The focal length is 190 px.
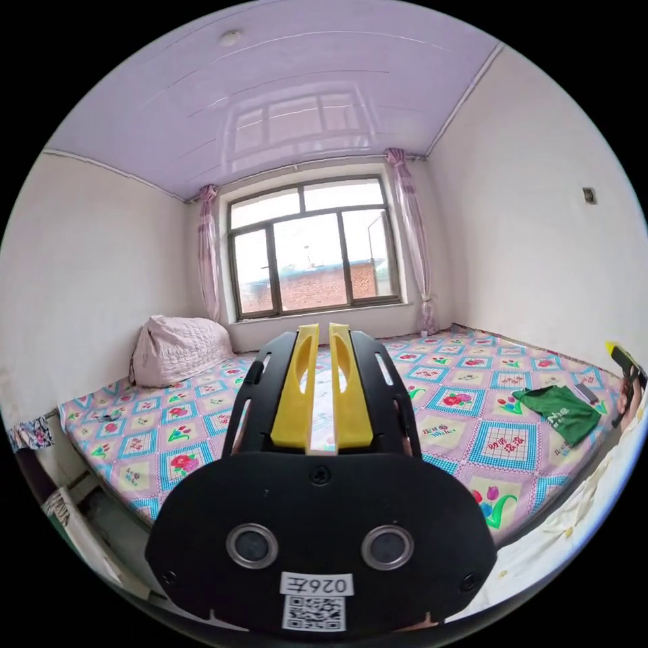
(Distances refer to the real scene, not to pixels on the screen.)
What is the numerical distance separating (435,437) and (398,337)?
1.652 meters

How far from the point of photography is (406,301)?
2221 mm

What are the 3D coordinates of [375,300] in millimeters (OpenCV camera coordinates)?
(648, -384, 2443)

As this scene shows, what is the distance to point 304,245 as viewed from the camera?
2.466 meters

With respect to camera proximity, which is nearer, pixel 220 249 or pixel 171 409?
pixel 171 409

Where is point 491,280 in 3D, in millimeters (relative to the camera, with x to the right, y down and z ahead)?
(1584, -469, 1389)

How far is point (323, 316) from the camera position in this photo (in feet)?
7.490

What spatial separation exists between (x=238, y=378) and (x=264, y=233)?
2.039 metres

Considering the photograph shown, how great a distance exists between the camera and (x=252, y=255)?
2499 mm

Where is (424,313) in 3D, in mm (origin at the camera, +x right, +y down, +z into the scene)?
(1152, -185, 2072)

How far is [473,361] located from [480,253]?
3.696 ft

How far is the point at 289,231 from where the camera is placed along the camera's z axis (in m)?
2.445

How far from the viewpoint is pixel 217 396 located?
3.768ft

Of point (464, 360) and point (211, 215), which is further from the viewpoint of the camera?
point (211, 215)

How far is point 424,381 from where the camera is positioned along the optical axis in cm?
108.9

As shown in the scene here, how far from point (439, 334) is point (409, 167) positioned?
7.266 ft

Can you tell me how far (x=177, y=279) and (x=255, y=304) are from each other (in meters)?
1.188

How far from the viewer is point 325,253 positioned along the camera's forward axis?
97.25 inches

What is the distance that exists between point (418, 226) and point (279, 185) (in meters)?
2.031

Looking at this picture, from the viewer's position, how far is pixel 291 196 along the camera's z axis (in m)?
2.365
